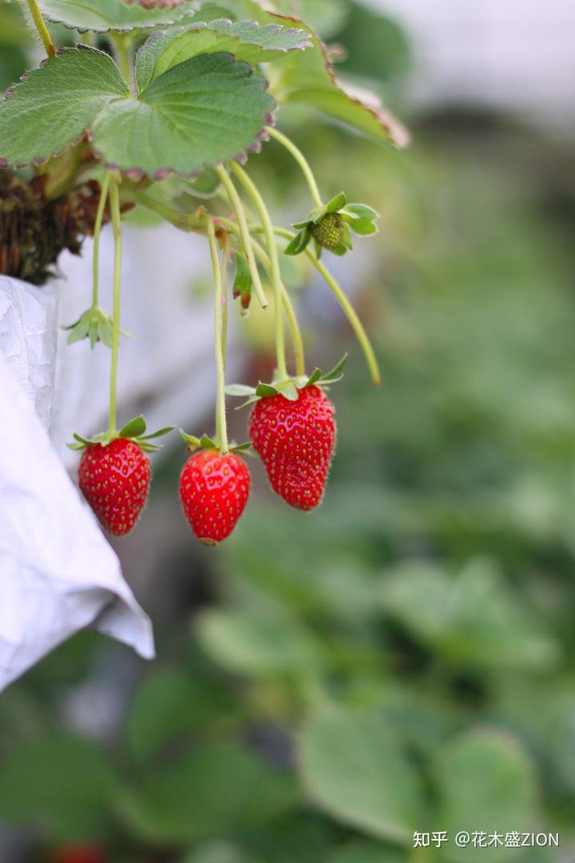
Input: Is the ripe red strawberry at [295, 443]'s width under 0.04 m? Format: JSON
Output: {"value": true}
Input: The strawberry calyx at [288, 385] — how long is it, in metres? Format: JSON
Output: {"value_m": 0.042}
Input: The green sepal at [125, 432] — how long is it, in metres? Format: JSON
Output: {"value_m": 0.038}
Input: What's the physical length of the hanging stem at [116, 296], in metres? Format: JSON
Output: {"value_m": 0.090}
